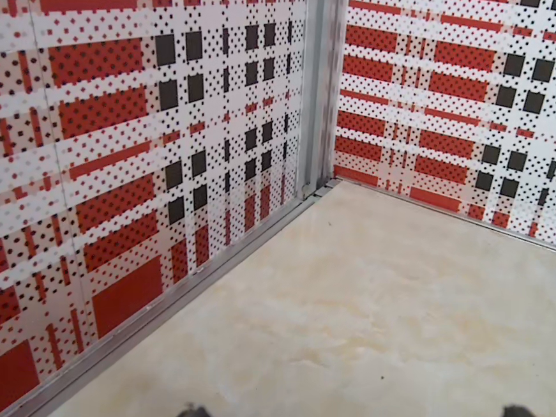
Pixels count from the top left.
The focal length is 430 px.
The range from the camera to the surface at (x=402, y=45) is 49.2 cm.
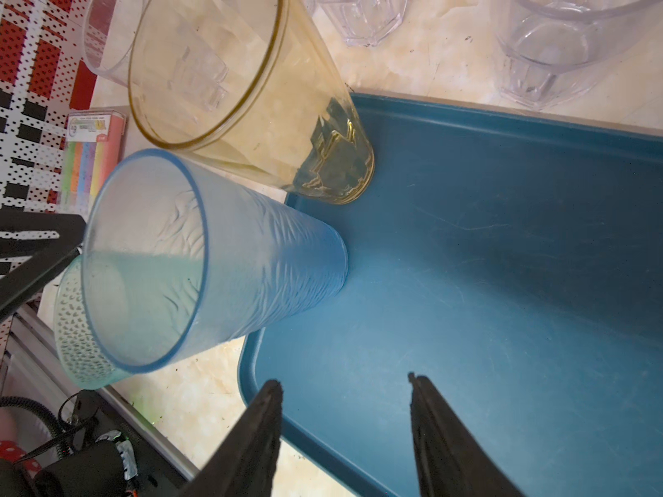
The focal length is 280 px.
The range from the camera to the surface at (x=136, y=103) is 12.6 cm.
